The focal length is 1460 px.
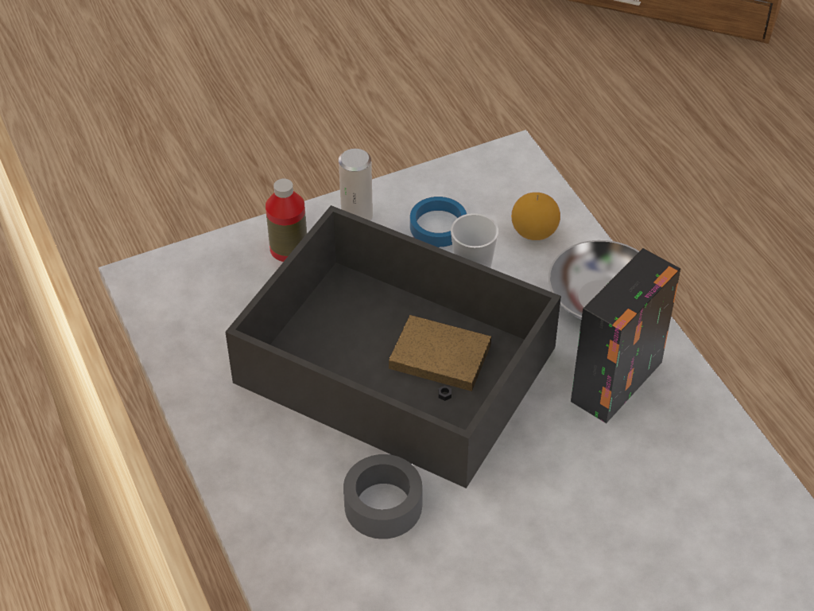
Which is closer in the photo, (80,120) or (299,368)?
(299,368)

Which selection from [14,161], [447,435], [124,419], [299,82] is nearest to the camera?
[124,419]

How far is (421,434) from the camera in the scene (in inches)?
80.68

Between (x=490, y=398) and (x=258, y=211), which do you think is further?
(x=258, y=211)

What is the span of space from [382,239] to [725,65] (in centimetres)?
191.1

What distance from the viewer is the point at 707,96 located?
12.460 ft

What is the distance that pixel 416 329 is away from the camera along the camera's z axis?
2.253 meters

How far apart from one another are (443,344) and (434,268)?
4.79 inches

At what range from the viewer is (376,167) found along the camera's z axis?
3623mm

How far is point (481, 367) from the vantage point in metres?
2.225

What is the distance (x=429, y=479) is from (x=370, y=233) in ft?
1.367

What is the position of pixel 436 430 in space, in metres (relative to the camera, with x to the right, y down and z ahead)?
(0.041, 0.173, 2.022)

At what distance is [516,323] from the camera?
2251 mm

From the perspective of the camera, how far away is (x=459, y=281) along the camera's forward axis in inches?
88.61

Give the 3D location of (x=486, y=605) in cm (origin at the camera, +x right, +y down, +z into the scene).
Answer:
(10.8, 40.4, 196.1)

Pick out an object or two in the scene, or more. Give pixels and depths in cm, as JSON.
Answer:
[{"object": "box", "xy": [624, 334], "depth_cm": 202.1}]

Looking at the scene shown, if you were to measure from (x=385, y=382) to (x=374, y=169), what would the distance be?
4.846 ft

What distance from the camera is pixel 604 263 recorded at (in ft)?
7.735
